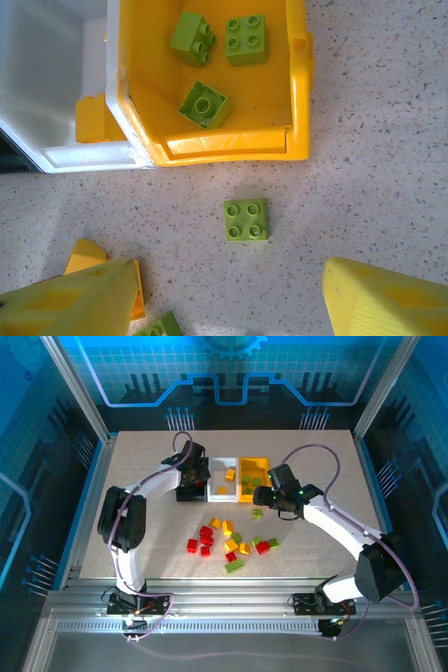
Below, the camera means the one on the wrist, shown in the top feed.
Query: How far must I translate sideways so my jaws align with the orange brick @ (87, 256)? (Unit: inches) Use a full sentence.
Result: Taken left-right from the claw, the orange brick @ (87, 256) is located 5.0in left.
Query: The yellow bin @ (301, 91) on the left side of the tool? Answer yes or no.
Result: no
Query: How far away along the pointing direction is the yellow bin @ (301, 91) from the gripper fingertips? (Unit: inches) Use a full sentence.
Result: For the fingertips to be even with the yellow bin @ (301, 91), the arm must advance 3.5in.
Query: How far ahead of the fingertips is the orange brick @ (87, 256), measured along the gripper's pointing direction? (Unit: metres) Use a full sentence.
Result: Projected onto the approach axis, the distance from the fingertips to the orange brick @ (87, 256) comes to 0.119m.
